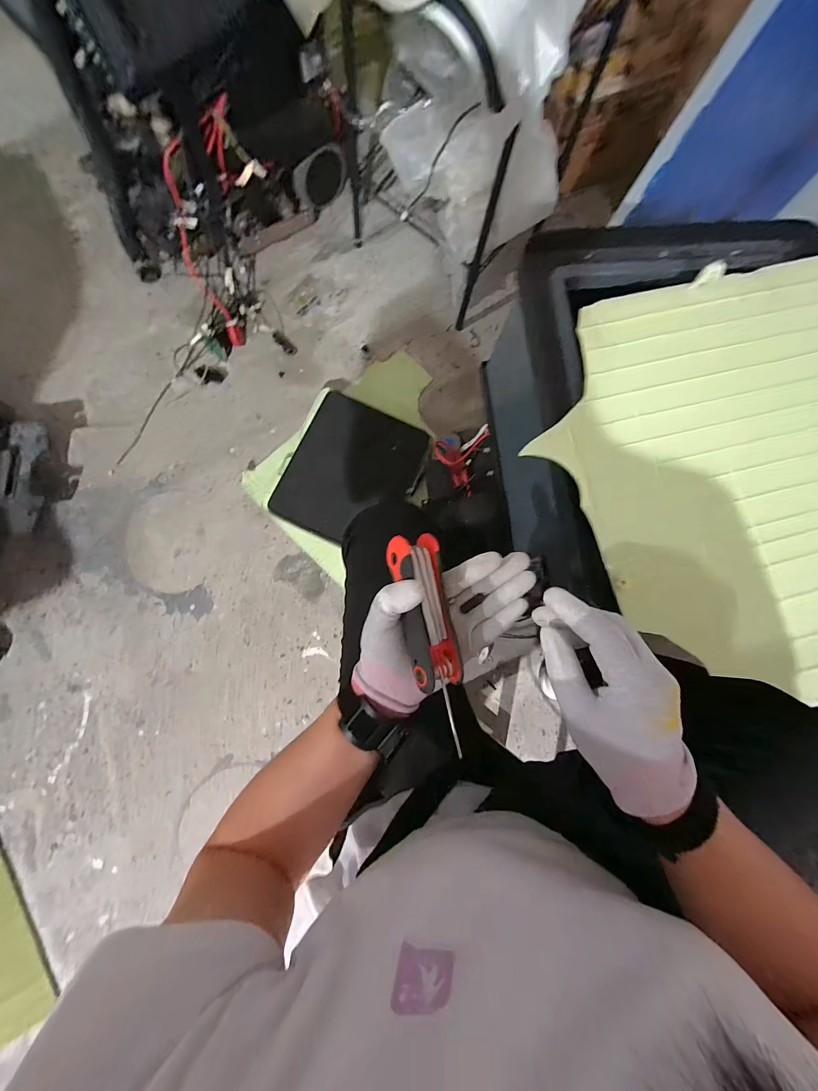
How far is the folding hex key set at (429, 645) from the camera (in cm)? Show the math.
Endpoints: (417, 537), (459, 758)
Actual size ≈ 17.9 cm
Size in the image = √((459 - 417)² + (758 - 537)²) = 225 px
Focal length ≈ 380 px
Distance from the camera = focal length · actual size / size in the image = 380 · 17.9 / 225 = 30.2 cm
